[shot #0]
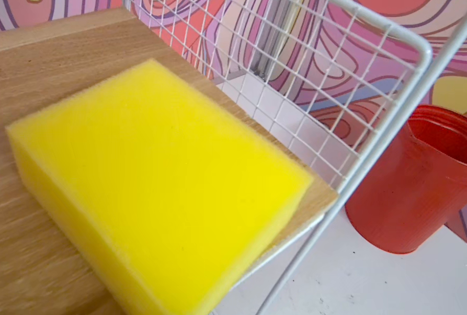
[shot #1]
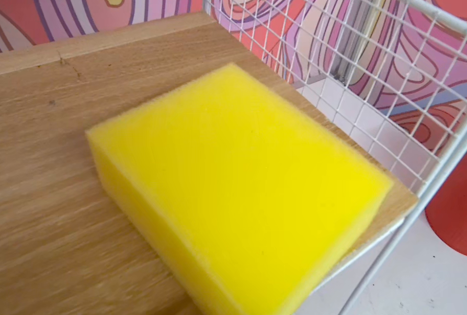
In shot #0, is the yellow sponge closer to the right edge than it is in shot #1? no
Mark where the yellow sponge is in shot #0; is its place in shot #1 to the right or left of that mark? right
